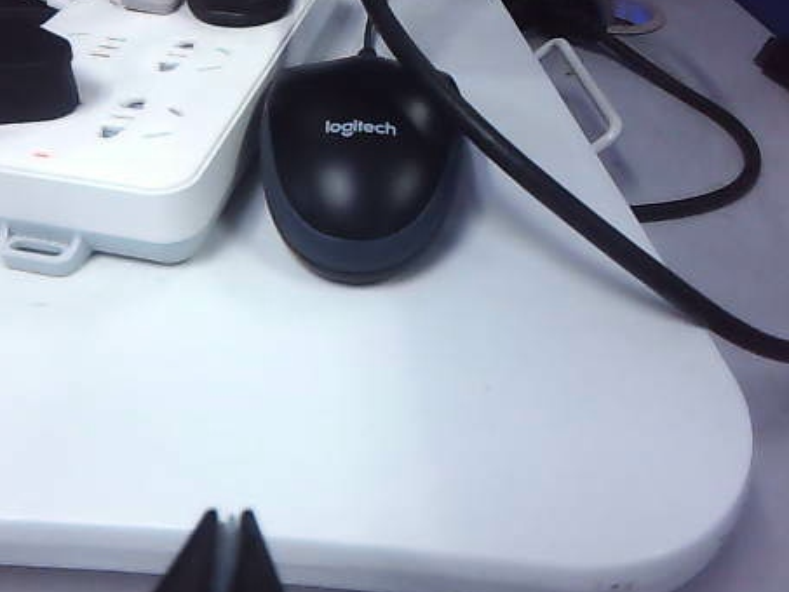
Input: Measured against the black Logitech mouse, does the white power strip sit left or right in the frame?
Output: Left.
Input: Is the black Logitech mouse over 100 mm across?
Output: No.
